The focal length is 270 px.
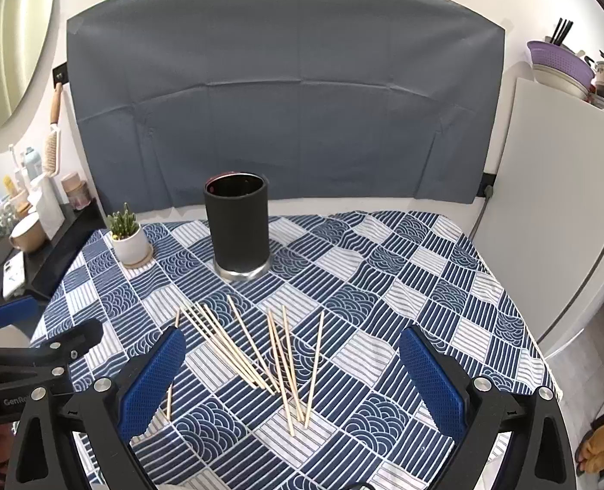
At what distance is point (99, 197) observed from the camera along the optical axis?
1.935 ft

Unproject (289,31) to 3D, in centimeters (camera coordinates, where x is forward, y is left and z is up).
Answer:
(42.8, 2.0, 45.5)

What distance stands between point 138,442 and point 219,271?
1.078 feet

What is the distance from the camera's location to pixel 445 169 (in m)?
0.673

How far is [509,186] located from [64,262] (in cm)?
126.5

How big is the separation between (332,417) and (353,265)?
293 mm

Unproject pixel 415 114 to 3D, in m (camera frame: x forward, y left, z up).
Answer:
(0.570, -0.291, 0.331)

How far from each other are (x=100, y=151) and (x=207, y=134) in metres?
0.308

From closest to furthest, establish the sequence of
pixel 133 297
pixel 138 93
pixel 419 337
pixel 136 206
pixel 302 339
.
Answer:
pixel 419 337 < pixel 302 339 < pixel 133 297 < pixel 138 93 < pixel 136 206

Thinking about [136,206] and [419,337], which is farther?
[136,206]

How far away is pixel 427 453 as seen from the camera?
0.749 ft

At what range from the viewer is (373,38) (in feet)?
1.469

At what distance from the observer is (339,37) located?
44.5cm

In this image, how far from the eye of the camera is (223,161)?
1.965 feet

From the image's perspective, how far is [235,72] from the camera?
1.546 ft

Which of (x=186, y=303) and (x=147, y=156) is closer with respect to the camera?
(x=186, y=303)

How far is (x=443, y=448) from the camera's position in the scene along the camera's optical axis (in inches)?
9.02
